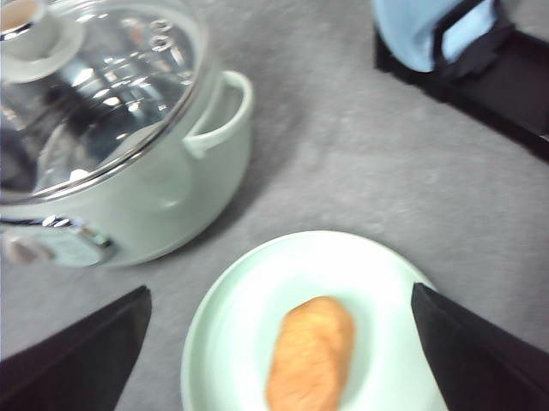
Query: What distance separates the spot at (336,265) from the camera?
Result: 13.0 in
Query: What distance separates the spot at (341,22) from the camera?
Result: 19.7 in
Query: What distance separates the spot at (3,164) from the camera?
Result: 14.0 in
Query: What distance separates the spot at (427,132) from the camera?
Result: 15.3 in
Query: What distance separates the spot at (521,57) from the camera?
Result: 15.9 in
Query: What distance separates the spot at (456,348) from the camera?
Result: 3.9 in
